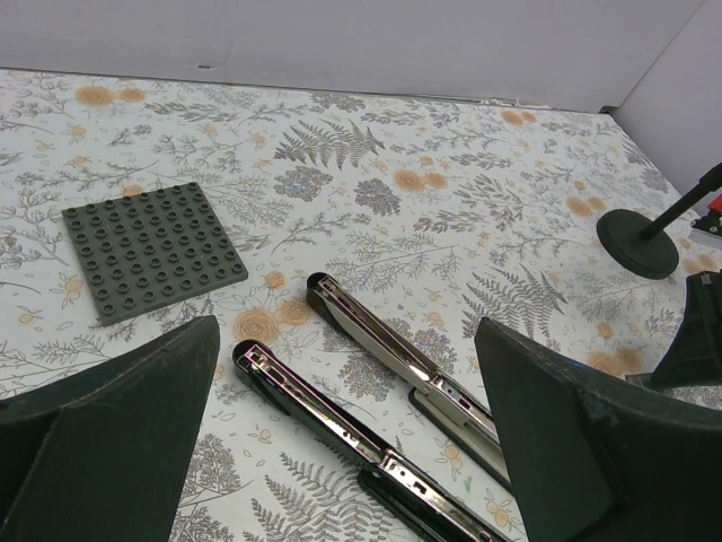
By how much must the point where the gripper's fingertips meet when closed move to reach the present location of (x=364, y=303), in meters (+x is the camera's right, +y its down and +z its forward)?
(0.014, 0.010, 0.287)

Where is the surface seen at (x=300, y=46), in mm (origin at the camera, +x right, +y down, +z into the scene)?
(-71, -315, 608)

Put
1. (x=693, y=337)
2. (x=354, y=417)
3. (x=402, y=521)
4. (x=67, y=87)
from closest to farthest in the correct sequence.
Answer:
(x=402, y=521), (x=354, y=417), (x=693, y=337), (x=67, y=87)

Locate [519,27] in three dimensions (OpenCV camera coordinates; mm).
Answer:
(259, -382, 677)

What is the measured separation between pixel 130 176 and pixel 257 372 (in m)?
0.262

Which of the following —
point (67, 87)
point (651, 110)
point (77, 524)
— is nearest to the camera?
point (77, 524)

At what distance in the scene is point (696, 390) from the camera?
19.00 inches

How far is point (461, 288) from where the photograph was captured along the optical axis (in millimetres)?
480

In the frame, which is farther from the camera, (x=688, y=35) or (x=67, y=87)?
(x=688, y=35)

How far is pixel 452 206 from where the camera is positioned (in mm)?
558

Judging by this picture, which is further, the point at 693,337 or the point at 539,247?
the point at 539,247

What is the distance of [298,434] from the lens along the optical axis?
1.138ft

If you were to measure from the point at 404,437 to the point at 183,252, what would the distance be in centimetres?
25.6

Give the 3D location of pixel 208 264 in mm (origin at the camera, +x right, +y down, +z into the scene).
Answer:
(-132, -9, 406)

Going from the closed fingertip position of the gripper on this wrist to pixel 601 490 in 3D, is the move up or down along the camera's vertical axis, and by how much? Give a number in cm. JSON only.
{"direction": "down", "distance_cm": 2.0}

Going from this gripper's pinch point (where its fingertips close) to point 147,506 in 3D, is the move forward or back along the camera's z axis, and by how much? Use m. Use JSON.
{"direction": "back", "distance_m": 0.051}

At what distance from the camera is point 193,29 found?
55.1cm

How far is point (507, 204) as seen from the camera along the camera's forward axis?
1.932 feet

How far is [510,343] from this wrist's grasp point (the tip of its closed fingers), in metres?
0.053

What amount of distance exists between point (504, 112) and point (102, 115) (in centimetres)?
59.7

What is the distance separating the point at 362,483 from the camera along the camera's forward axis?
33.3 centimetres

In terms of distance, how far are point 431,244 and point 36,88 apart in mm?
481

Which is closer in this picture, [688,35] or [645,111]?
[688,35]

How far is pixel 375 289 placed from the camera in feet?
1.477

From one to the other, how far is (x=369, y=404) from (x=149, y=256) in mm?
234

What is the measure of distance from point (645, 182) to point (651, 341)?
0.345 meters

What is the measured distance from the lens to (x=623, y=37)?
2.438ft
